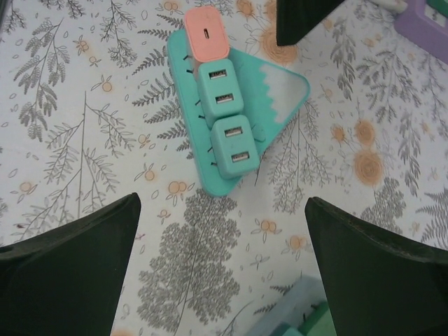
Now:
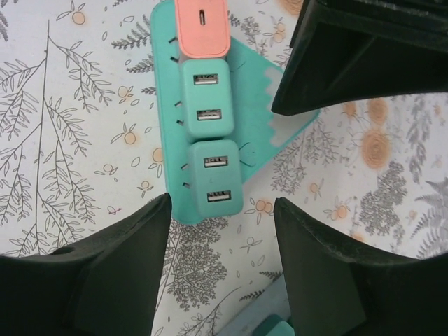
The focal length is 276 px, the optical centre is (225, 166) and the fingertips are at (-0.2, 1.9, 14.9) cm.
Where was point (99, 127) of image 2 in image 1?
[124, 168]
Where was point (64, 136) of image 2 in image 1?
[98, 177]
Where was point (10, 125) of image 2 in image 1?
[58, 172]
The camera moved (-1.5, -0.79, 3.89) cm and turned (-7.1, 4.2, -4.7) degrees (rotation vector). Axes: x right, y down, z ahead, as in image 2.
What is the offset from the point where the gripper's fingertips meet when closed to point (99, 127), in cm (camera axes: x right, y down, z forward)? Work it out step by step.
Match in image 1: (124, 168)
Lens distortion: small
Without the rotation = (124, 168) rotated by (7.1, -4.2, 4.7) degrees = (101, 124)
Shift in y = 124 − 127 = -3 px, too small to triangulate
Depth ≈ 19.5 cm
Right of the camera = (x − centre x) × depth / focal length = (99 − 225) × 19.5 / 276 = -8.9 cm
Down from the camera = (y − centre y) × depth / focal length = (127 − 166) × 19.5 / 276 = -2.8 cm
Offset = (right, down, depth) − fingertips = (-8.9, -2.8, 19.5) − (-0.2, 1.9, 14.9) = (-8.7, -4.7, 4.6) cm
Between the fingers? no
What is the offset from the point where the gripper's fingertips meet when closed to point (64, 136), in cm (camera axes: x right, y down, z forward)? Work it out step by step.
Match in image 1: (98, 177)
Lens distortion: small
Without the rotation = (98, 177) rotated by (7.1, -4.2, 4.7) degrees = (73, 131)
Shift in x = 73 − 64 = 9 px, too small to triangulate
Depth ≈ 18.7 cm
Right of the camera = (x − centre x) × depth / focal length = (64 − 225) × 18.7 / 276 = -10.9 cm
Down from the camera = (y − centre y) × depth / focal length = (136 − 166) × 18.7 / 276 = -2.0 cm
Offset = (right, down, depth) − fingertips = (-10.9, -2.0, 18.7) − (-0.2, 1.9, 14.9) = (-10.7, -3.9, 3.8) cm
Between the fingers? no
